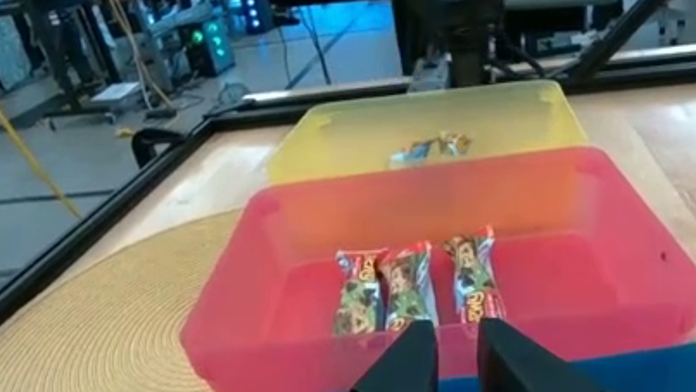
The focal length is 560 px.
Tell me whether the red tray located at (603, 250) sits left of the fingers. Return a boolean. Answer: false
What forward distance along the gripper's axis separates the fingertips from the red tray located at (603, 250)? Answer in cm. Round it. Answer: Roughly 28 centimetres.
